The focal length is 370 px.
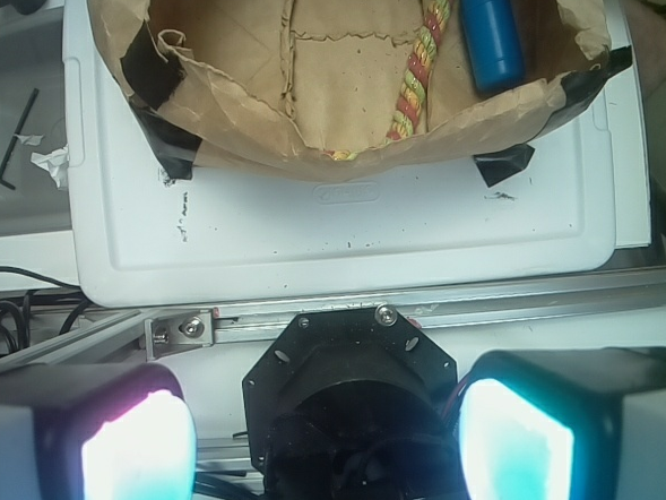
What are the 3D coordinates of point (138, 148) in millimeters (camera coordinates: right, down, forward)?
(-133, -70, 246)

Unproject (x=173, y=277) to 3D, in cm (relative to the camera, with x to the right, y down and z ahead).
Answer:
(-10.7, 1.9, 24.5)

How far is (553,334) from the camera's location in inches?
9.92

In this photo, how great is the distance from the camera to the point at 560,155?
9.84 inches

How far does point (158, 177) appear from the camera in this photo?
0.809 ft

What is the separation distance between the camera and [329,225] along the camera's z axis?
249 mm

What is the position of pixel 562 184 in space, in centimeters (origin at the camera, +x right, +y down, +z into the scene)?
(15.4, -4.4, 25.0)

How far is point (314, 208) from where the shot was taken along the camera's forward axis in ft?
0.817

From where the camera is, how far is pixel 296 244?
24.9 cm

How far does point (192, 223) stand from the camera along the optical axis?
247 millimetres

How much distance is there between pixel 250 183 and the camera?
24.8cm

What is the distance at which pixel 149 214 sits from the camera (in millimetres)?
247
